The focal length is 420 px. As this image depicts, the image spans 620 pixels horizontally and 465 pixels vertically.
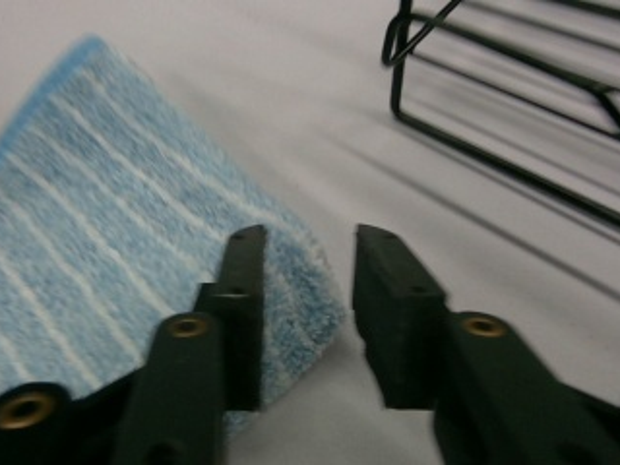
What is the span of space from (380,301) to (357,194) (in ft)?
0.284

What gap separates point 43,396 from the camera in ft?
0.181

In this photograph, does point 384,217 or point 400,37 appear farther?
point 400,37

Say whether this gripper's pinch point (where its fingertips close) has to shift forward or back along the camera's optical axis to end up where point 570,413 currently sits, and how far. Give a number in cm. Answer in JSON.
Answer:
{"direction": "back", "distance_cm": 6.1}

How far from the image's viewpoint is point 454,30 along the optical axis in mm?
200

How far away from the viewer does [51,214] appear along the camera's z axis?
0.489ft

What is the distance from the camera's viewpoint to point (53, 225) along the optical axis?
146 mm

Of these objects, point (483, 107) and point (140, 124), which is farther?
point (483, 107)

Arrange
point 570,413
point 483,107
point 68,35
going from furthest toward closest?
point 68,35, point 483,107, point 570,413

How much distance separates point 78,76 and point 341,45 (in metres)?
0.121

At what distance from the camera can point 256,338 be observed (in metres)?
0.073

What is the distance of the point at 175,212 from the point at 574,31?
0.192 m

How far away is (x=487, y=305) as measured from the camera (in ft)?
0.450

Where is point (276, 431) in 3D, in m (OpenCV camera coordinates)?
(-0.010, 0.058, 0.122)

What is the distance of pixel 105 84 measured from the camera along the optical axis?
6.56 inches

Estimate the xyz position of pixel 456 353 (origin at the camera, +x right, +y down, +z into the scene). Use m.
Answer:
(0.022, 0.018, 0.066)

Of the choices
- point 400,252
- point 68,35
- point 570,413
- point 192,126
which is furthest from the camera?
point 68,35

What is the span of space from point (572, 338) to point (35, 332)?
160 mm

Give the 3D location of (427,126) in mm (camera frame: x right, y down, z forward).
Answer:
(47, -43, 175)

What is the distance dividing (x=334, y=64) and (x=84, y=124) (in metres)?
0.114

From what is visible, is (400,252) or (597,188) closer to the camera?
(400,252)

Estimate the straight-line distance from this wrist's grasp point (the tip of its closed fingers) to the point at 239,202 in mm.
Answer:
31

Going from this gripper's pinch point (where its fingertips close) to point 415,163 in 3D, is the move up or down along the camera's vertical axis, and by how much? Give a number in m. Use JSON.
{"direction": "up", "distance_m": 0.033}

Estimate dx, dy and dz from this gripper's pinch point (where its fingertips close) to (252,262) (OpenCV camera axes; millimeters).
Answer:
(-11, 0, -28)

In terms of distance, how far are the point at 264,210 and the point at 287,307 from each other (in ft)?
0.110

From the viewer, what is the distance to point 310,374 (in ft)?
0.423

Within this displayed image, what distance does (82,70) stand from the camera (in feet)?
0.554
